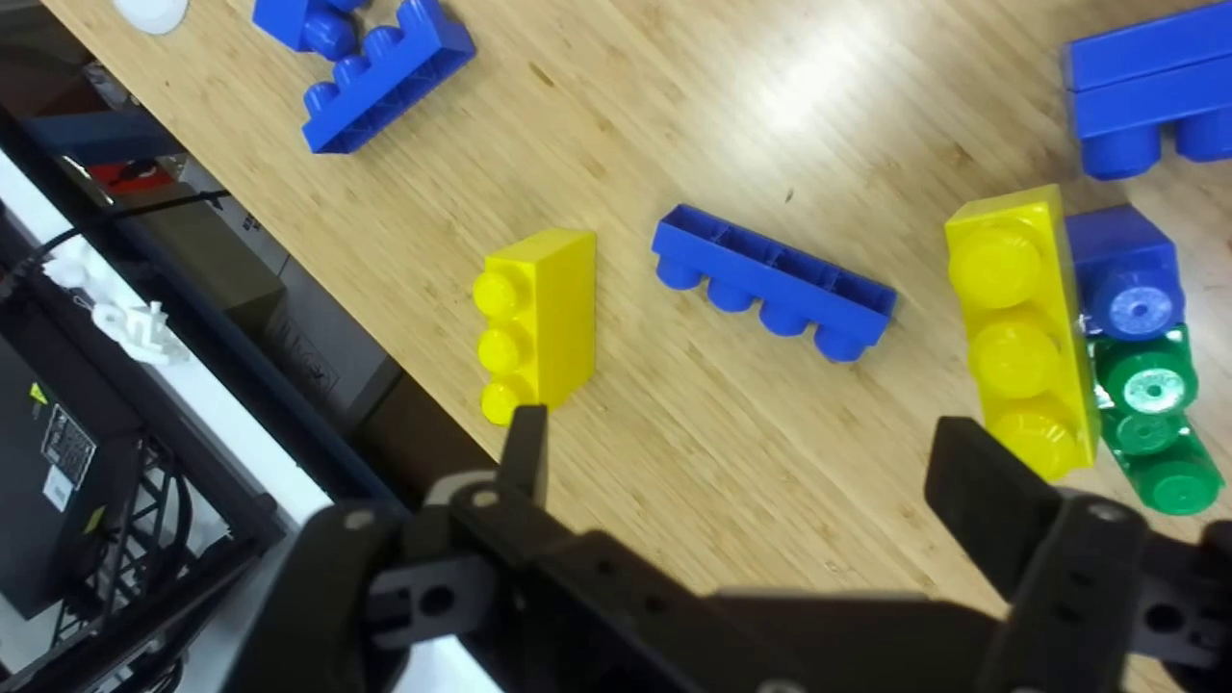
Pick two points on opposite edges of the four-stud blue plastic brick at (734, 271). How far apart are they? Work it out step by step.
Actual size ≈ 13.1 cm
Opposite edges: (654, 238), (883, 333)
Size in pixels = sqrt((883 - 654)^2 + (333 - 238)^2) = 248 px
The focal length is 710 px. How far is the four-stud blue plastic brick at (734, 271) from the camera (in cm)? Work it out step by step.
Distance from the camera = focal length * actual size / size in pixels = 710 * 13.1 / 248 = 37.5 cm
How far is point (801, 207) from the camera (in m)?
0.388
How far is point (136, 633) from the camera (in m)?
0.497
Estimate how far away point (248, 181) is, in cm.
55.2
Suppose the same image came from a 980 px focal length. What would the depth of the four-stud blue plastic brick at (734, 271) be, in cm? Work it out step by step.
Distance from the camera = focal length * actual size / size in pixels = 980 * 13.1 / 248 = 51.8 cm
